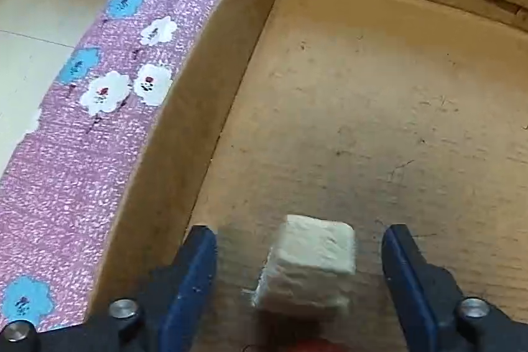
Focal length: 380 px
[INFO] the pale square cake block @ (308, 270) real width: 2.3 cm
[INFO] depth to the pale square cake block @ (308, 270): 9.5 cm
